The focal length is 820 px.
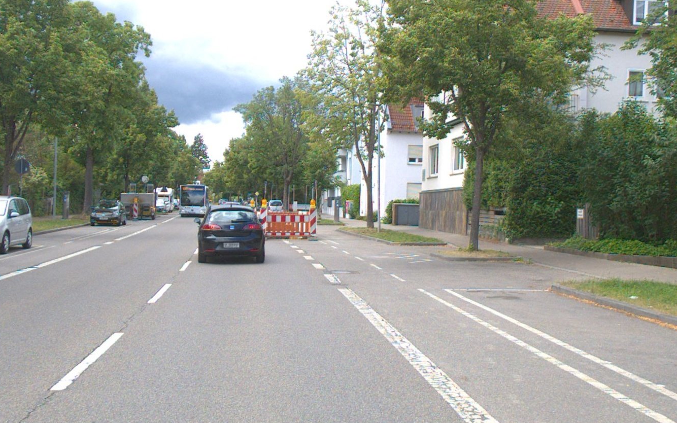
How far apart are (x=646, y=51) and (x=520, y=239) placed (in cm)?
1371

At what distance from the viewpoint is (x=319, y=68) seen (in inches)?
1709

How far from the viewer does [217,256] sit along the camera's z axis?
20157 millimetres

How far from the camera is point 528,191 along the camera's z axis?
102 ft

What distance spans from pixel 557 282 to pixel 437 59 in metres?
8.16

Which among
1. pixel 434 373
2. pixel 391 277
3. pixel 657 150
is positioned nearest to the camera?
pixel 434 373

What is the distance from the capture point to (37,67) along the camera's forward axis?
33767 mm

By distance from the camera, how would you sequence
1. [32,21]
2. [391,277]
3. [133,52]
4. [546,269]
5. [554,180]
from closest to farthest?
[391,277] → [546,269] → [554,180] → [32,21] → [133,52]

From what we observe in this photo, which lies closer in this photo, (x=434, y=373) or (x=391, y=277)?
(x=434, y=373)

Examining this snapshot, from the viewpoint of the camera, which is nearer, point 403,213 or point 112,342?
point 112,342

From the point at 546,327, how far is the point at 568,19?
51.7 feet

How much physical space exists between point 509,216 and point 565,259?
27.6ft

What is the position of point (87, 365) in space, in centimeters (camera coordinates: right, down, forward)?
(-238, 139, 768)

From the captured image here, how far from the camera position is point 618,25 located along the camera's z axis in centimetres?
3725

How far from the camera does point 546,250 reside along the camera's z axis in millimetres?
26301

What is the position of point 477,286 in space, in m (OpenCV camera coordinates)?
(2.66, 1.37, 15.84)

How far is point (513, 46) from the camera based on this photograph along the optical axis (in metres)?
23.2

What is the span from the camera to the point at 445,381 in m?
7.27

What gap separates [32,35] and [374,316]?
84.4 feet

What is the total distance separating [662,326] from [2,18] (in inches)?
1158

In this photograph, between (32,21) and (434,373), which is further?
(32,21)

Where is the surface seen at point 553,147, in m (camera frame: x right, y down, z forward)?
(6.74, -1.92, 25.97)

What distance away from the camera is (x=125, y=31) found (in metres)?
56.7
